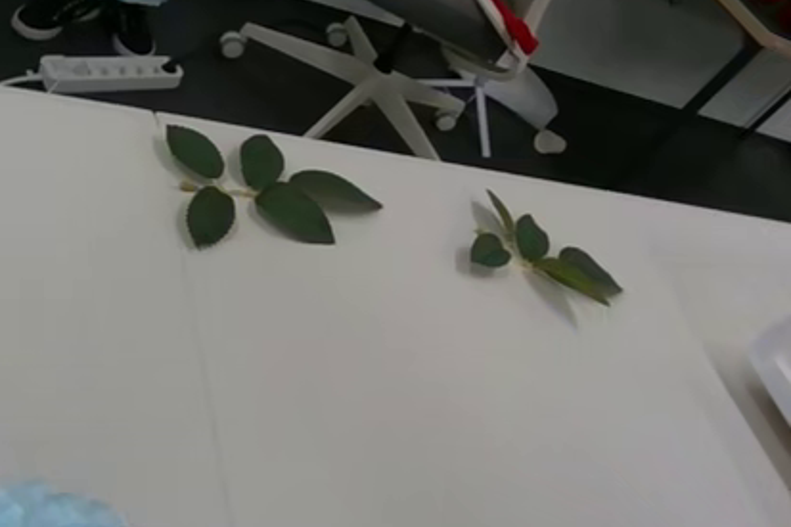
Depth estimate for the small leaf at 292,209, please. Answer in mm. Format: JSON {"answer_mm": 481}
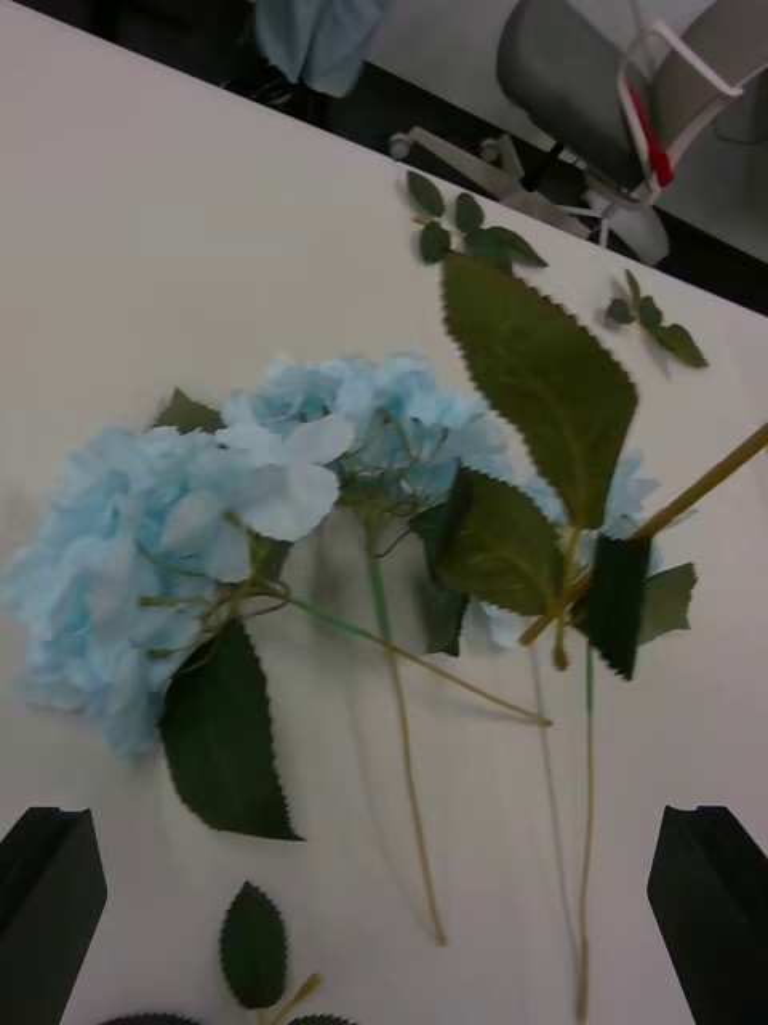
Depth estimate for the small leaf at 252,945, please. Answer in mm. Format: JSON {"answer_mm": 267}
